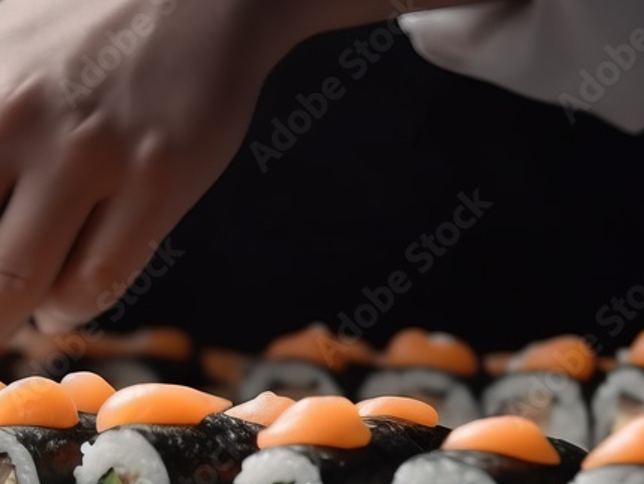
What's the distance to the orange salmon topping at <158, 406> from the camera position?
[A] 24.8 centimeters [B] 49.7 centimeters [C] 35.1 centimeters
[B]
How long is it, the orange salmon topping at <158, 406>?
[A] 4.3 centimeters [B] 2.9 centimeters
[B]
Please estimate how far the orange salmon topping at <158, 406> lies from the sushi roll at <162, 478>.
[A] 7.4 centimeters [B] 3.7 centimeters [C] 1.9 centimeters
[C]
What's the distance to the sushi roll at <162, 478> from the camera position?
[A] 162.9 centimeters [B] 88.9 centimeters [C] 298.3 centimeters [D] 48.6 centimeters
[D]
